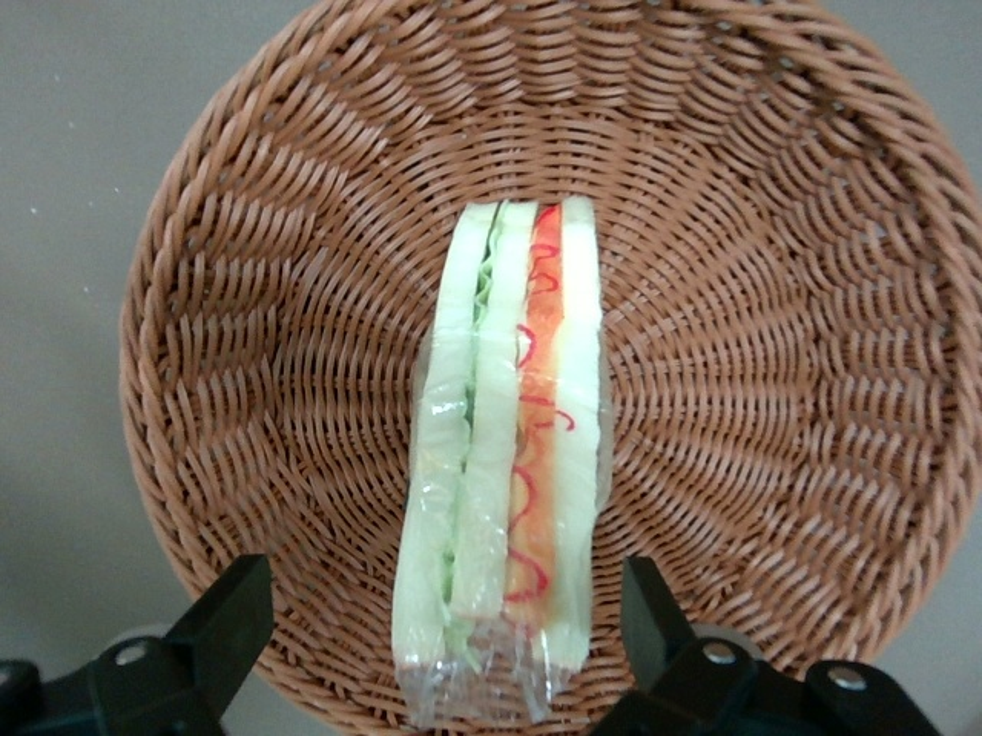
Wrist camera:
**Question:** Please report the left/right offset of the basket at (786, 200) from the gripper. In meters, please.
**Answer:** 0.121 m right

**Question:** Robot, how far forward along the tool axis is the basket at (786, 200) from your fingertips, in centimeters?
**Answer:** ~7.4 cm

